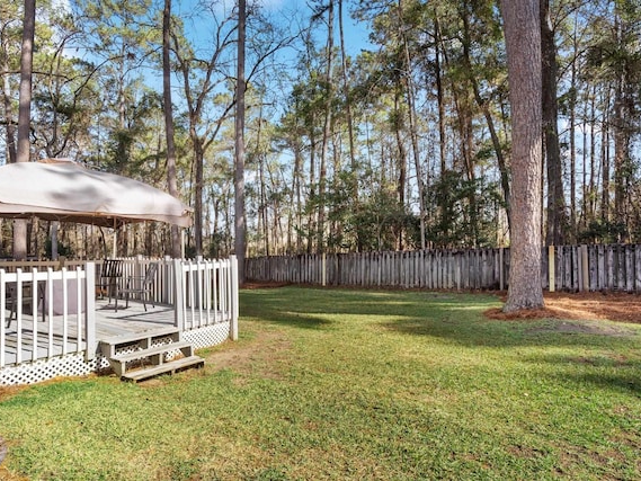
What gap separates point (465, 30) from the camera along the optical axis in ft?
44.8

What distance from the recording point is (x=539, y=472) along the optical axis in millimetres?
2123

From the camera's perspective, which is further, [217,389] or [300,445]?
[217,389]

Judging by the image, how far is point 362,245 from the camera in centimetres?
1549

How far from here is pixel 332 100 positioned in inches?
676

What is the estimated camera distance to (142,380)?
12.0 ft

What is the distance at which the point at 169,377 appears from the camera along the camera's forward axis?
3788 millimetres

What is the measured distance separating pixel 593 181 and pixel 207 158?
23852 mm

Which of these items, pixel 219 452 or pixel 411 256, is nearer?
pixel 219 452

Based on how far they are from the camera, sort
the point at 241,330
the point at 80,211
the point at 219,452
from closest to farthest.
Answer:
the point at 219,452, the point at 80,211, the point at 241,330

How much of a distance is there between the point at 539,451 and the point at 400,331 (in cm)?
337

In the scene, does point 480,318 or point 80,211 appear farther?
point 480,318

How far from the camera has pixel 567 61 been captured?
15.1 metres

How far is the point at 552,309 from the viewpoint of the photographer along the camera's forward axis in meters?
6.82

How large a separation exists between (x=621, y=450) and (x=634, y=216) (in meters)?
13.7

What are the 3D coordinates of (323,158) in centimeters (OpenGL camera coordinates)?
(12, 343, -1631)

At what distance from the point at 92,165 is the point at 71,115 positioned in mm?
4694

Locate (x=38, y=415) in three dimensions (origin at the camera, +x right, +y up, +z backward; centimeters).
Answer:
(-205, -127, -278)

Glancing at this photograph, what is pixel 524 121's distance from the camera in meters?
6.87

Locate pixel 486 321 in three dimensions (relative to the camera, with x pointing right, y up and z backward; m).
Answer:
(2.65, -1.30, -6.37)

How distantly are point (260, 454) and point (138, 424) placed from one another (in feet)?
3.35

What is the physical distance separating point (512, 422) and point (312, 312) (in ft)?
17.0

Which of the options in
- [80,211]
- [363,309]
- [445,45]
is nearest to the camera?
[80,211]
